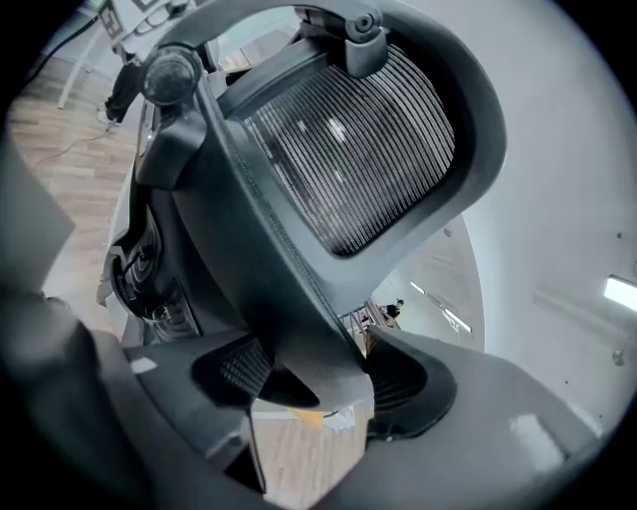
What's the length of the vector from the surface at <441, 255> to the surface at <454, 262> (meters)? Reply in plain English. The direct distance between the surface at <441, 255> and the surface at <454, 262> works out to 0.49 metres.
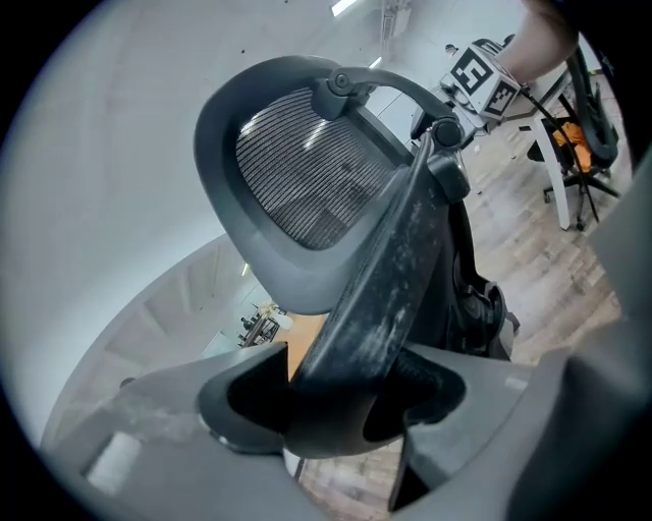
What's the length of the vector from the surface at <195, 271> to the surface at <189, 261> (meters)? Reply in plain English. The direct distance between the surface at <195, 271> and the surface at <189, 261> works out to 3.13 metres.
